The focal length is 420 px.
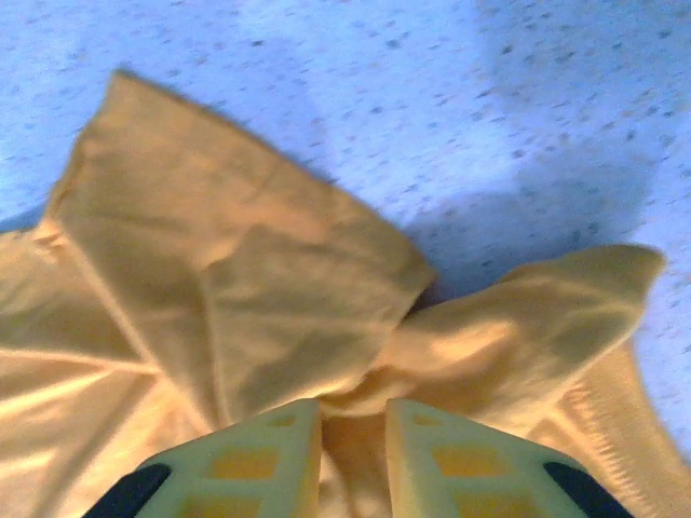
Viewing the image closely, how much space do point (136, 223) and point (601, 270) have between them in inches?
7.38

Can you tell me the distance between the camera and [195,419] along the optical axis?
0.17 meters

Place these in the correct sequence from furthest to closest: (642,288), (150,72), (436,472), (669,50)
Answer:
(150,72) > (669,50) > (642,288) > (436,472)

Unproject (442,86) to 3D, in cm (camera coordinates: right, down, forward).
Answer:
(3.8, -7.0, 16.7)

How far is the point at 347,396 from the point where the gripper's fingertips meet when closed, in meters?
0.07

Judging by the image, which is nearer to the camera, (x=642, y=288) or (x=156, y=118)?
(x=642, y=288)

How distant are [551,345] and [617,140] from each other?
89 millimetres

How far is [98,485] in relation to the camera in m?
0.21

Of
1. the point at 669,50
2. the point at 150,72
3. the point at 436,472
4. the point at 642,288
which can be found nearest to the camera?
the point at 436,472

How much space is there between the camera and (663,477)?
0.17m

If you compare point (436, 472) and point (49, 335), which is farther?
point (49, 335)

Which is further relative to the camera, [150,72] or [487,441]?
[150,72]

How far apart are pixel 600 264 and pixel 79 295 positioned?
0.22 m

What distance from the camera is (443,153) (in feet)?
0.56

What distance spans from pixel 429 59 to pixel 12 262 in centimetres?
21.5

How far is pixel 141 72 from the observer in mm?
188

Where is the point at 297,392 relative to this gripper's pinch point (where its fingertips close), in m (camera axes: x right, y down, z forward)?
(-0.020, 0.013, 0.063)

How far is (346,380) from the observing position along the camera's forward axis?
0.15 m

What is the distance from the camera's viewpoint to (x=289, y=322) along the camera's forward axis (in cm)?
17.2

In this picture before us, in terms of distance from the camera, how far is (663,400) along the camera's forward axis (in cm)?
16.5

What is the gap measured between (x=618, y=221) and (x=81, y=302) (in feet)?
0.77

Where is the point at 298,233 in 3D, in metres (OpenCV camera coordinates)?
(-0.021, -0.013, 0.182)

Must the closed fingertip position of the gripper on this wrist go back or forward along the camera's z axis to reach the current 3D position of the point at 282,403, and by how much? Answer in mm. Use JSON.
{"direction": "forward", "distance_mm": 62}

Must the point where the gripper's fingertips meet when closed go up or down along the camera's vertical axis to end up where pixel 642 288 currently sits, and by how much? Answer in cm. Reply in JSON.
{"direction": "up", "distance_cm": 2.7}

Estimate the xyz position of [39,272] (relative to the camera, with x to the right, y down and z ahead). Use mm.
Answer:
(-148, 4, 201)

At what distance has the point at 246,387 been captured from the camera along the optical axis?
6.29 inches

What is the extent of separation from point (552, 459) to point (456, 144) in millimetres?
130
